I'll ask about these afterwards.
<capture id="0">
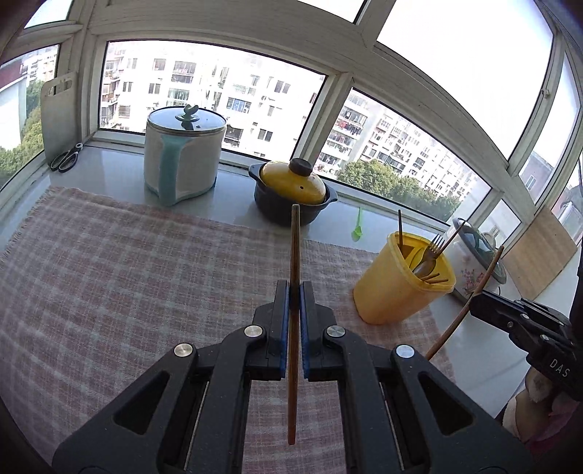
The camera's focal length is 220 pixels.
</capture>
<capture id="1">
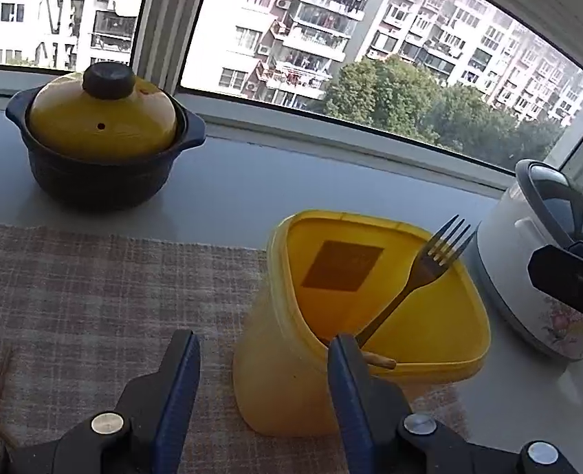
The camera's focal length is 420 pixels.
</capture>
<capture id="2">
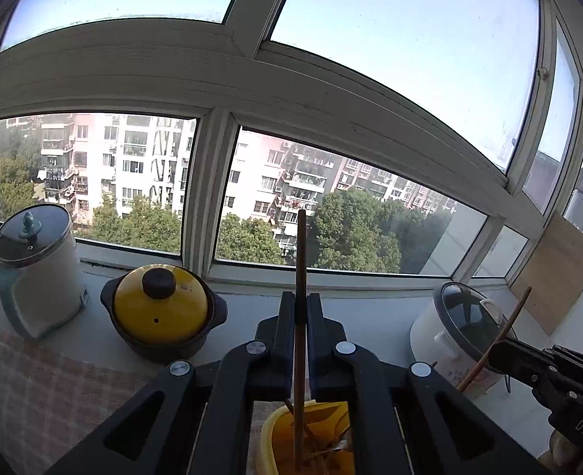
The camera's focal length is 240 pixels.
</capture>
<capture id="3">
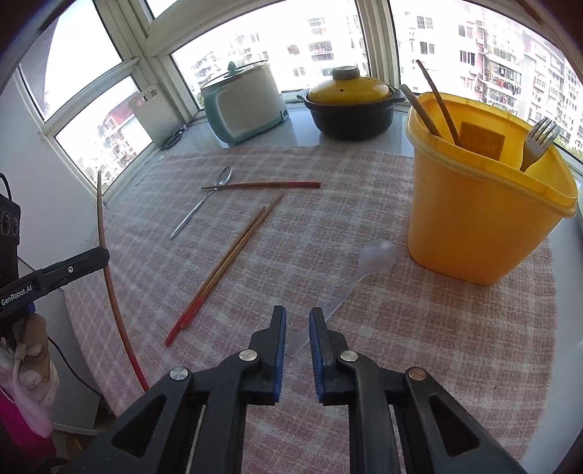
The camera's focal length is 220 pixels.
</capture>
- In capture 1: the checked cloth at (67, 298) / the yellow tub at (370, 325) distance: 239 millimeters
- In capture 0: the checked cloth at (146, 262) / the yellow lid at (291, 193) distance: 283 millimeters
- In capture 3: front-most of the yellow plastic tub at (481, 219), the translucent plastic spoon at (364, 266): the yellow plastic tub
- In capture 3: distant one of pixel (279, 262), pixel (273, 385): pixel (279, 262)
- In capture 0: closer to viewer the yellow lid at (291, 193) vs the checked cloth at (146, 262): the checked cloth
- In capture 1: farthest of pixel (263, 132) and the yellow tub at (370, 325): pixel (263, 132)
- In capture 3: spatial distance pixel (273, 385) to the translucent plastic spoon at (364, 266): 174 millimeters
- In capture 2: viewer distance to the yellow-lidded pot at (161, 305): 282 millimeters
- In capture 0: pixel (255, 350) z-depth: 72 millimeters
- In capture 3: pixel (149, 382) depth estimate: 204 millimeters
